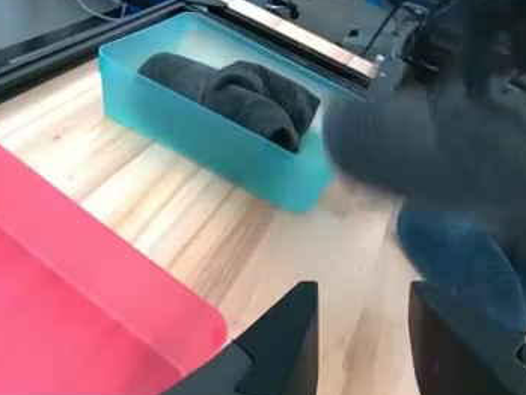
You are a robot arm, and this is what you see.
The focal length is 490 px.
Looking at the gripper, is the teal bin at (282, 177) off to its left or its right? left
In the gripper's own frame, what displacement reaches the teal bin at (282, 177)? left: 4.9 cm, down: 6.4 cm, forward: 35.6 cm
